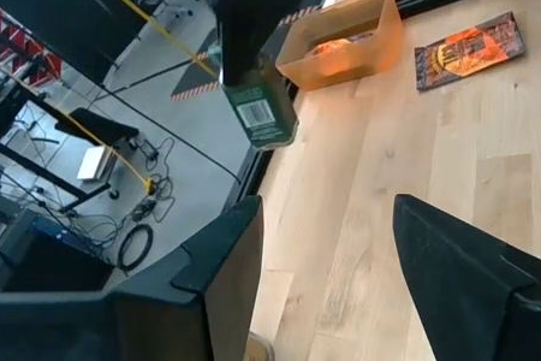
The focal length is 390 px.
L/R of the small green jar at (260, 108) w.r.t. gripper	Left.
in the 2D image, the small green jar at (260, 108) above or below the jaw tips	Above.
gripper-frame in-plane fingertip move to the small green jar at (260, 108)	3.5 cm left / 2.9 cm down.
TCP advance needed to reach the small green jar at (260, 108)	23.5 cm.
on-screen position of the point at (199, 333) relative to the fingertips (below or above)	Below.
